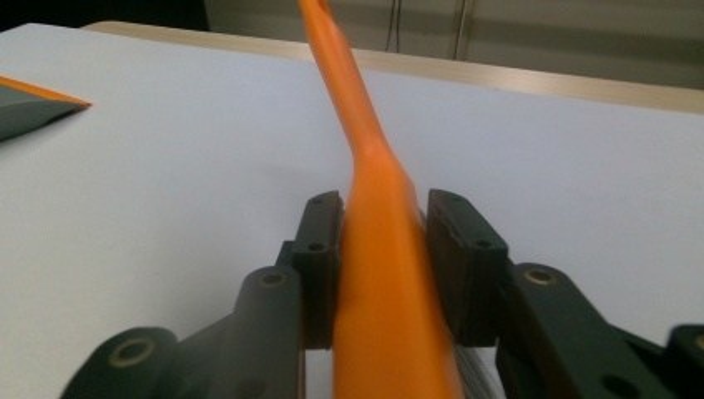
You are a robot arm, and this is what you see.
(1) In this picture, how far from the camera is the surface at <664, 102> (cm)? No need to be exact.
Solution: 32 cm
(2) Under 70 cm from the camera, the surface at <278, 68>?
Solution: yes
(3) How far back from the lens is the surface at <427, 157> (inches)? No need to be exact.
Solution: 9 in
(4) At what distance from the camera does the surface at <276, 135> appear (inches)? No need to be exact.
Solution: 10 in
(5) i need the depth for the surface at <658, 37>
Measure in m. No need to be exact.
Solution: 1.06 m
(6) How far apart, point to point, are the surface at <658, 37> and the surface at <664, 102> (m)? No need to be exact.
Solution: 1.05 m
